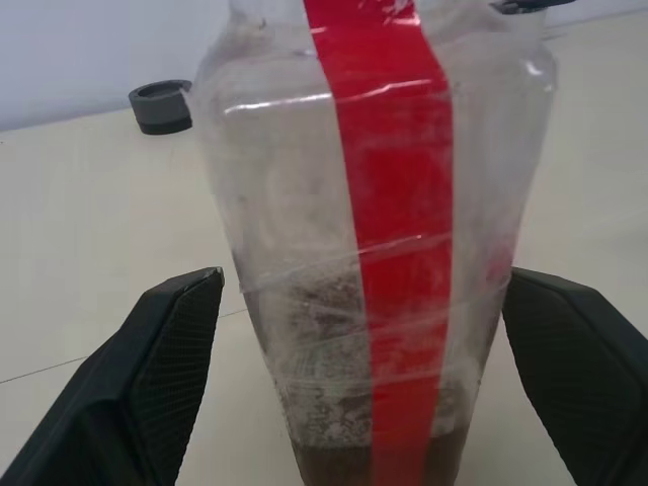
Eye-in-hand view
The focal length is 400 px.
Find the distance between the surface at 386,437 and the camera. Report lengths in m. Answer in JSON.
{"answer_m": 0.073}
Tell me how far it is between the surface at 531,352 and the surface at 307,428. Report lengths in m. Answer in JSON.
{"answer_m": 0.047}
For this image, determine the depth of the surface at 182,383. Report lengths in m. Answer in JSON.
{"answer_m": 0.072}
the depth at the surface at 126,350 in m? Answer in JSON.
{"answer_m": 0.062}
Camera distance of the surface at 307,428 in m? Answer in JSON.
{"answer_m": 0.072}
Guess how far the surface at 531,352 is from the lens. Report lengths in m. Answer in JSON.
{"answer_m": 0.080}
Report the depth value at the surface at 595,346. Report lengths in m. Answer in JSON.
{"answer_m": 0.064}
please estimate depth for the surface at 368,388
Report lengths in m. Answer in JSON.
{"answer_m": 0.067}
